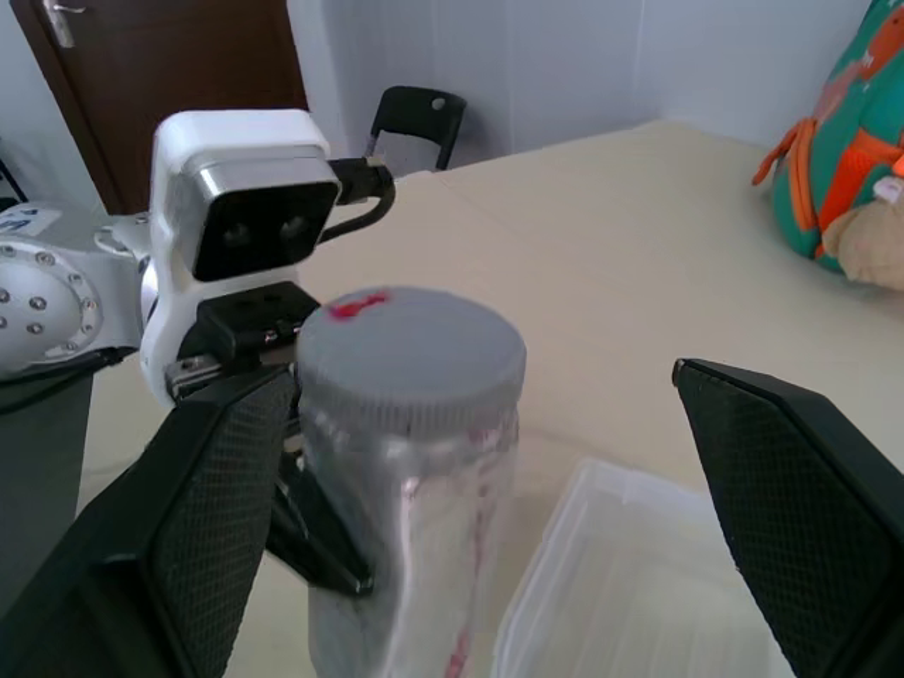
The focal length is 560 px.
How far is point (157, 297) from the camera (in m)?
0.200
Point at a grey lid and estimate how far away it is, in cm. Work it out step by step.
Location: (403, 360)
Edge pixels: (298, 346), (523, 378)
Size in pixels = √((523 − 298)² + (378 − 346)²) = 227 px
True size ≈ 5.2 cm
Depth = focal length × true size / size in pixels = 560 × 5.2 / 227 = 12.8 cm
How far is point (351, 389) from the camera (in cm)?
11.1
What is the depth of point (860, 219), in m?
0.388
